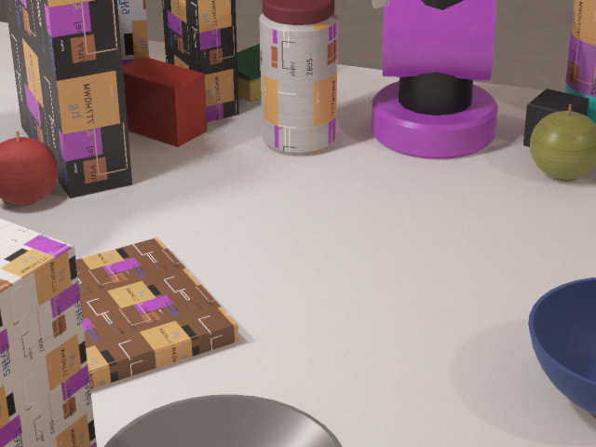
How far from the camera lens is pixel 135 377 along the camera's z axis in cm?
85.9

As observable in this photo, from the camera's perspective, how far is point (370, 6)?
4081 mm

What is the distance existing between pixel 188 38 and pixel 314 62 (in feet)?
0.52

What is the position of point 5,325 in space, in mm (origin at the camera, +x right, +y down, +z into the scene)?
(-159, 55, 663)

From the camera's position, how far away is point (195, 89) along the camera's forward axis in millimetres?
1172

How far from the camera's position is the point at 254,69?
1.27 m

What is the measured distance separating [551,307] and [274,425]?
217 mm

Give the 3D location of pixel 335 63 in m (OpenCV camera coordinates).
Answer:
(0.035, -0.148, 1.136)

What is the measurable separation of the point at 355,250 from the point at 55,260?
373 mm

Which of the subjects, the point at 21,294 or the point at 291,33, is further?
the point at 291,33

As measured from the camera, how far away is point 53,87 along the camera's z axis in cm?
104.8

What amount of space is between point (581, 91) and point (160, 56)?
0.48 meters

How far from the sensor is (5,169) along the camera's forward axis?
3.428 ft

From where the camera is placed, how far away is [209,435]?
790 mm

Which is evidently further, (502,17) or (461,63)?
(502,17)

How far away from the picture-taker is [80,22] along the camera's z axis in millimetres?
1018

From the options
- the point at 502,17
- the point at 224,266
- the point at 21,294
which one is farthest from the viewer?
the point at 502,17
